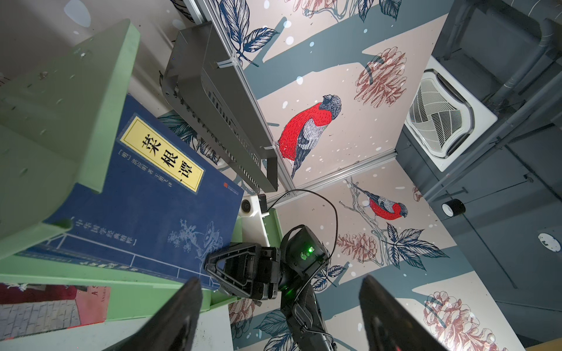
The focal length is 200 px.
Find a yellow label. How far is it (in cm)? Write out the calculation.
Position in the image: (141, 138)
Opposite edges: (157, 166), (172, 145)
Size in pixels = sqrt((172 - 157)^2 + (166 - 145)^2) = 26 px
True size: about 2.8 cm
Distance = focal length * true size / size in pixels = 200 * 2.8 / 26 = 21.5 cm
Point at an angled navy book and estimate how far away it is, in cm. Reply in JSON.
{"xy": [161, 216], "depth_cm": 20.5}
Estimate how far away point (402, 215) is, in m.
0.836
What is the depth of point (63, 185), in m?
0.094
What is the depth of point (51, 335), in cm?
31.7
